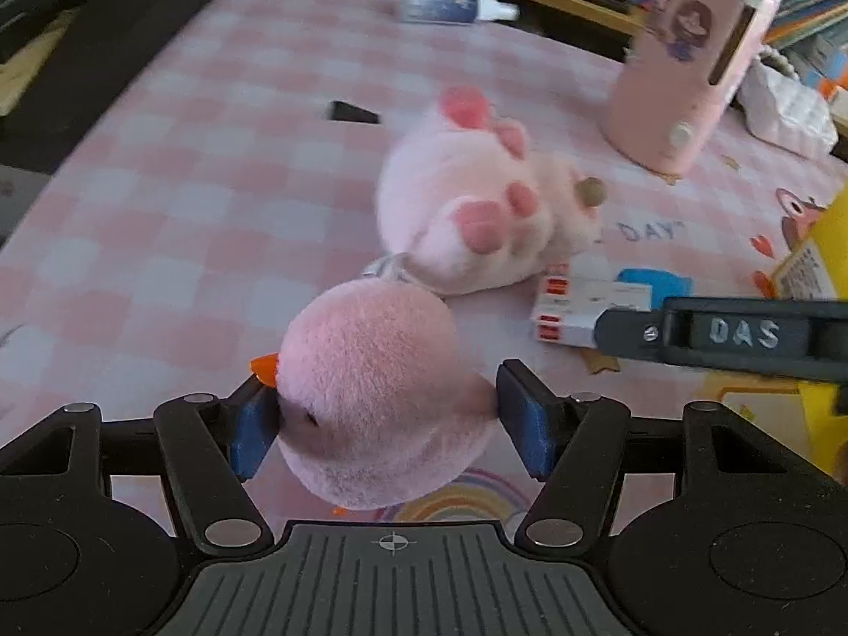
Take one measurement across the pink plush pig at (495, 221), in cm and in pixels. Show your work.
True size ≈ 8.7 cm
Edge pixels: (395, 146), (551, 263)
Apparent size = √((551 − 395)² + (263 − 146)²) = 195 px
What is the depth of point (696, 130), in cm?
35.0
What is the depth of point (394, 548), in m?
0.06
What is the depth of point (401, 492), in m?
0.12
